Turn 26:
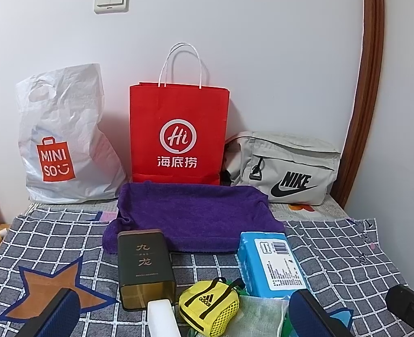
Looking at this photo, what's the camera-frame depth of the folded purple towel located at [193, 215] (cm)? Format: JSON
{"value_cm": 55.5}
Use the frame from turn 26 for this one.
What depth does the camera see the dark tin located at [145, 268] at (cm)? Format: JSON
{"value_cm": 31.6}
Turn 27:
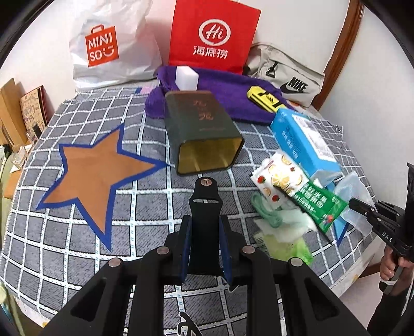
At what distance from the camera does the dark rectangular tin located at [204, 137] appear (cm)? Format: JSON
{"value_cm": 16.1}
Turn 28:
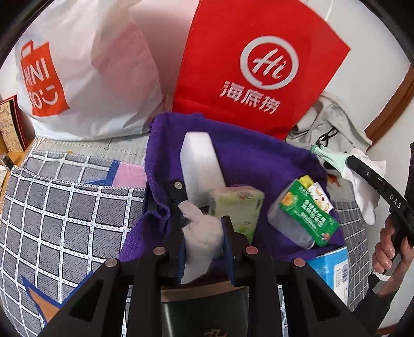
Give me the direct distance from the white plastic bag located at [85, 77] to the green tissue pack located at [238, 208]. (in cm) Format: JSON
{"value_cm": 19.0}
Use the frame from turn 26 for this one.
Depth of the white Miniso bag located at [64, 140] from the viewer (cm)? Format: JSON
{"value_cm": 44.9}
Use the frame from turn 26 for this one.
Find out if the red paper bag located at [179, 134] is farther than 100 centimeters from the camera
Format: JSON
{"value": false}
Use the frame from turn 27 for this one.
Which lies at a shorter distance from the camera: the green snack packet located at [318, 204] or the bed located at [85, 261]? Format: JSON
{"value": "bed"}
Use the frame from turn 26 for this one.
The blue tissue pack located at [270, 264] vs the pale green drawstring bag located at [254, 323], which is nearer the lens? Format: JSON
{"value": "pale green drawstring bag"}
